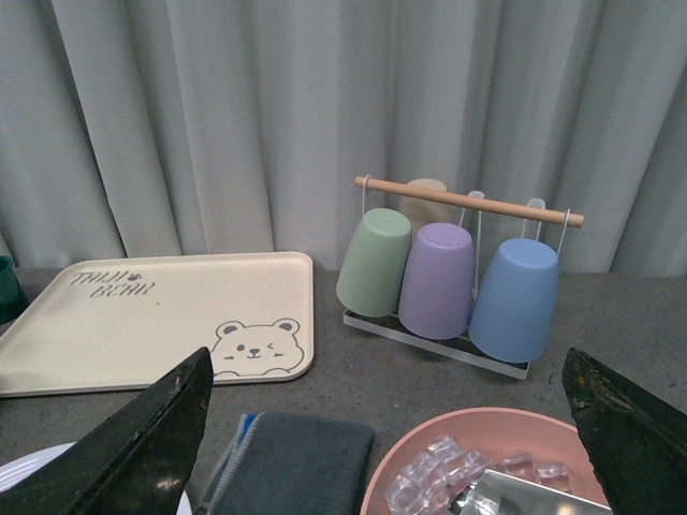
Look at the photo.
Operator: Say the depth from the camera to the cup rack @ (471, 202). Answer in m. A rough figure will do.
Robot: 0.48
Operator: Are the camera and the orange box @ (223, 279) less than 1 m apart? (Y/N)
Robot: not found
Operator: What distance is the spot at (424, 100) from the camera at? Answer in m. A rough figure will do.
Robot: 0.55
